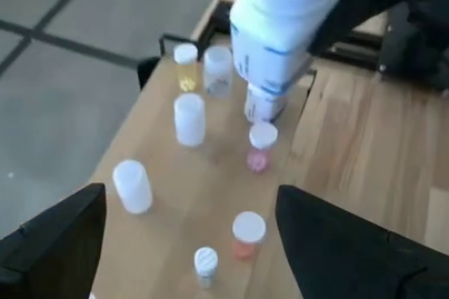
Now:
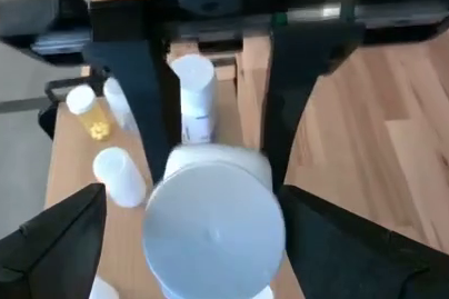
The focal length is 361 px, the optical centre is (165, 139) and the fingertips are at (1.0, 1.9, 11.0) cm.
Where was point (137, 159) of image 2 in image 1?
[207, 116]
